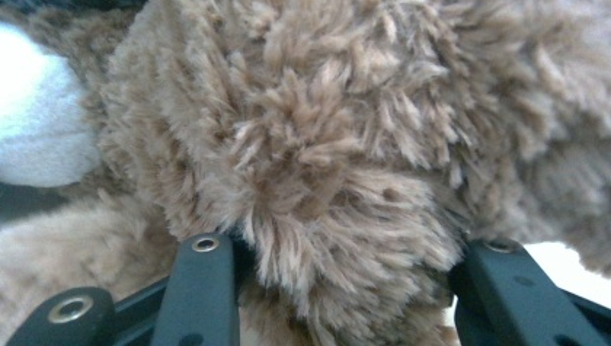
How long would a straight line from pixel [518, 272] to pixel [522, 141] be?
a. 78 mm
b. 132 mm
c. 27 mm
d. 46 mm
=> c.
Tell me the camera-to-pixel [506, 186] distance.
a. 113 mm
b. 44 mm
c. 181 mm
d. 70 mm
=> d.
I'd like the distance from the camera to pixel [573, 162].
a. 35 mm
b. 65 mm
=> b.
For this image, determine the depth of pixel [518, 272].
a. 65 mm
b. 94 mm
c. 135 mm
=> a.
